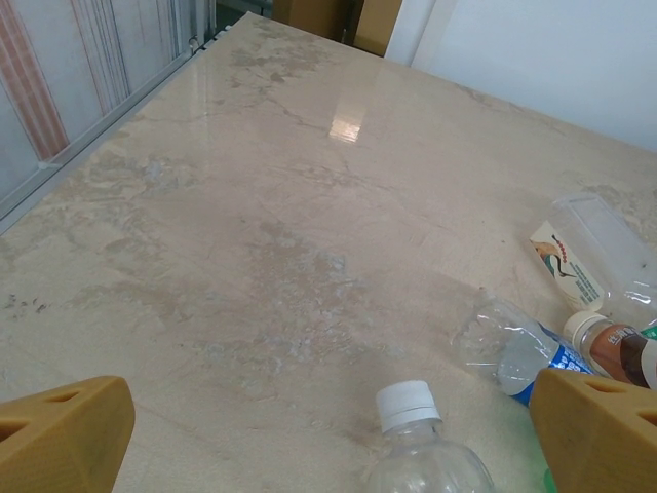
Which way does the brown Nescafe bottle located at (x=617, y=351) travel if it's shoved outward, away from the photo's middle, right or left?

right

If the camera had to face the blue label located at (x=567, y=358) squarely, which way would it rotate, right or left?

right

